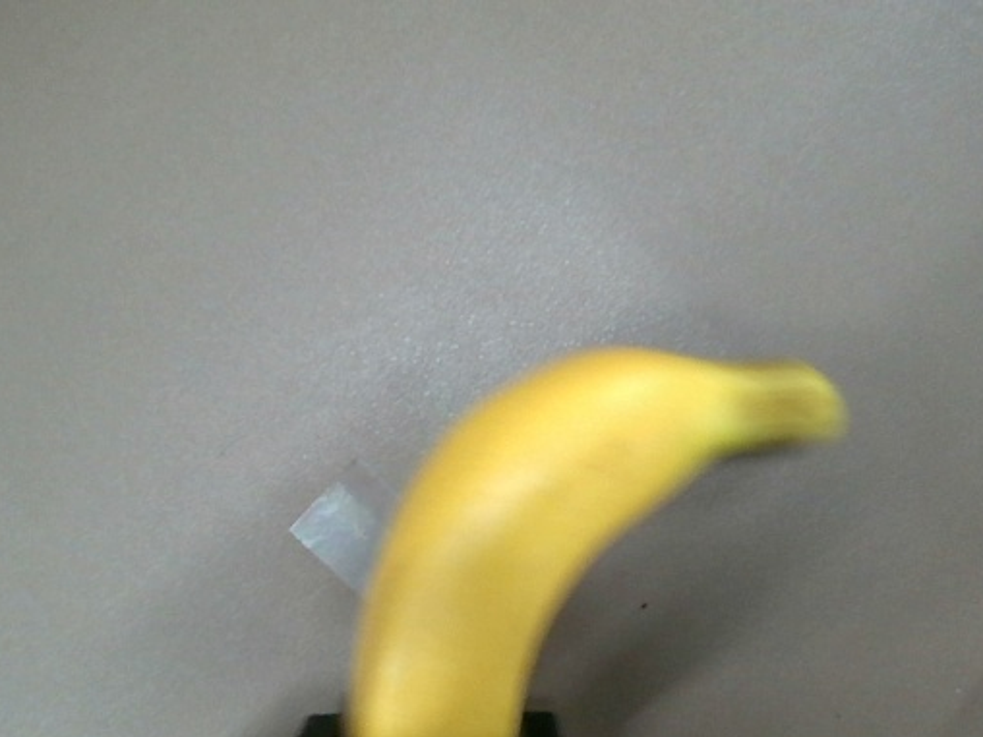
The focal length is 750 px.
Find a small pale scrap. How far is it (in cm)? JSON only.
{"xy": [337, 527], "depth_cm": 16.9}
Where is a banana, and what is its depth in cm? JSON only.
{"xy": [492, 621], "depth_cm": 14.2}
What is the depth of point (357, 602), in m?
0.17
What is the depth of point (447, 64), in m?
0.17
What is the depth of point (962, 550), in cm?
17.5
